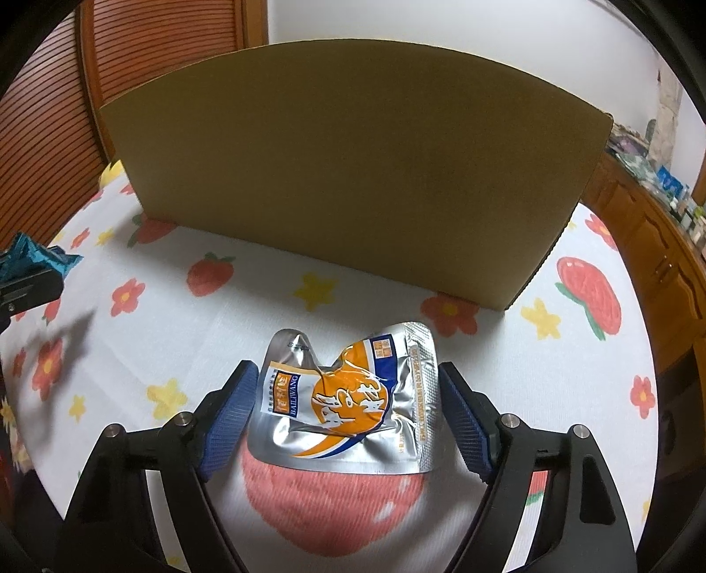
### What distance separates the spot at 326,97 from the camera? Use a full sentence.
From the viewpoint of this photo, the spot at 326,97 is 8.0 centimetres away.

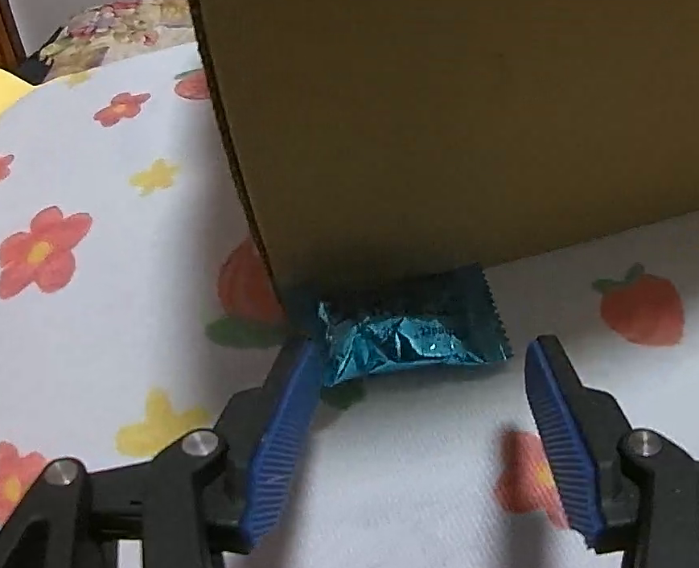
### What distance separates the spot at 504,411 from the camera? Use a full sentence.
From the viewpoint of this photo, the spot at 504,411 is 13.8 centimetres away.

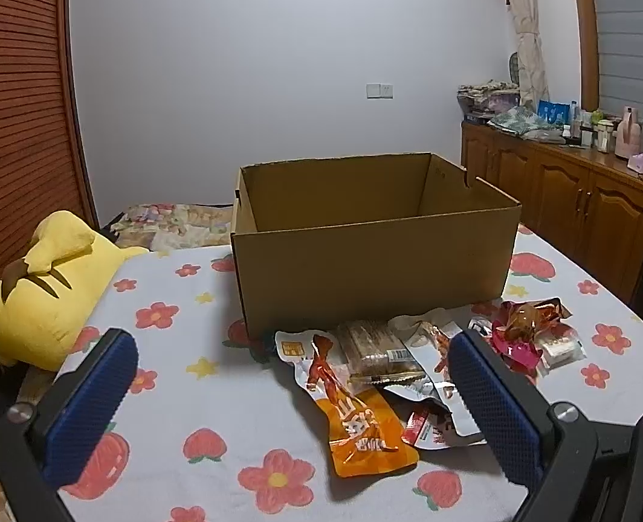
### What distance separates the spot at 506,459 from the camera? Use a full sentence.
From the viewpoint of this photo, the spot at 506,459 is 7.3 centimetres away.

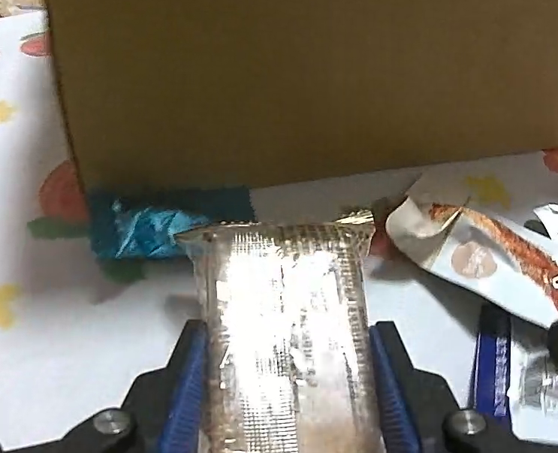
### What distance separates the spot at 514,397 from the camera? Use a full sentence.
From the viewpoint of this photo, the spot at 514,397 is 14.0 centimetres away.

